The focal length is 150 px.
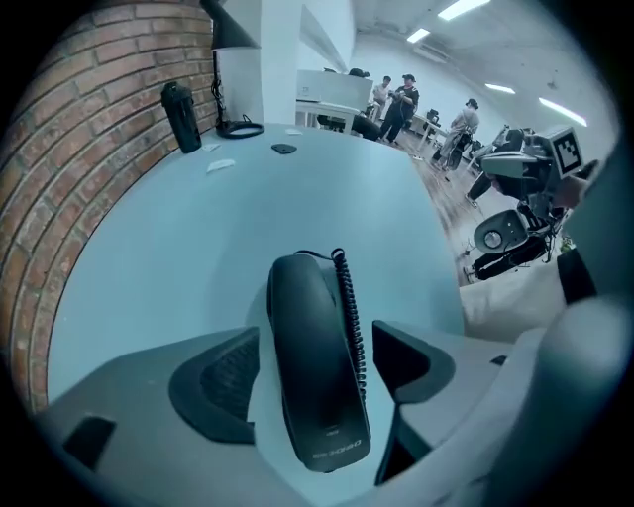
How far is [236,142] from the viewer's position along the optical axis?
1.152 ft

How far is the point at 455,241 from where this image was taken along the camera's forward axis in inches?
54.07

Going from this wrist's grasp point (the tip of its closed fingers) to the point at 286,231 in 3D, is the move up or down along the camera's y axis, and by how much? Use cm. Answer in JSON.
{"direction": "up", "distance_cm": 8.1}

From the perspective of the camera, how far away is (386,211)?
25.0 cm

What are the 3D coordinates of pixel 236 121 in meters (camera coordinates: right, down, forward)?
(-0.304, -0.488, 0.415)

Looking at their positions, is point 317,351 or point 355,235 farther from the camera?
point 355,235

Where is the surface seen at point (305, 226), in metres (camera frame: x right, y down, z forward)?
(-0.017, -0.035, 0.208)

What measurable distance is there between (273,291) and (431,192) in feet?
8.678

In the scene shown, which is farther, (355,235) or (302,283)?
(355,235)

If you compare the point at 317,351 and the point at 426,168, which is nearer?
the point at 317,351

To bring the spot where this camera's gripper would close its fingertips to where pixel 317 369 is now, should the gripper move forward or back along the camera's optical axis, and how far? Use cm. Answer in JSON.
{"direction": "back", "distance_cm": 2.1}

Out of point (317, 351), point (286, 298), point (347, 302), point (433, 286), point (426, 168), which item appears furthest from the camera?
point (426, 168)

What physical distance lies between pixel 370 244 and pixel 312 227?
8.6 centimetres

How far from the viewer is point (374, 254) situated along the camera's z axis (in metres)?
0.197

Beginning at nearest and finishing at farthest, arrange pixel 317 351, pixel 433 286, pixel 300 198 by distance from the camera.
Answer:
1. pixel 317 351
2. pixel 433 286
3. pixel 300 198

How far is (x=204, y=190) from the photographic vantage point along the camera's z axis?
9.01 inches

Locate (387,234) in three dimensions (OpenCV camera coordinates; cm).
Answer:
(11.0, -2.7, 22.1)

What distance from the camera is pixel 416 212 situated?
264 millimetres

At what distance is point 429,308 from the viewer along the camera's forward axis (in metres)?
0.165

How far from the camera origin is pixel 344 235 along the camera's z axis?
0.208 meters

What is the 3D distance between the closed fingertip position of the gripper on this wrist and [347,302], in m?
0.047

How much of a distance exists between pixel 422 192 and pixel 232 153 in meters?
0.485

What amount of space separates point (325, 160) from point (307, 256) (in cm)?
28.2

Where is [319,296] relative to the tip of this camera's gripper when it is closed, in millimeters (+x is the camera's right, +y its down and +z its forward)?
(-6, -17, 9)

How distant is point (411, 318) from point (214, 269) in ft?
0.806

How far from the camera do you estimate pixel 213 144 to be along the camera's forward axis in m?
0.342

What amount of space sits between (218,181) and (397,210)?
34.7 cm
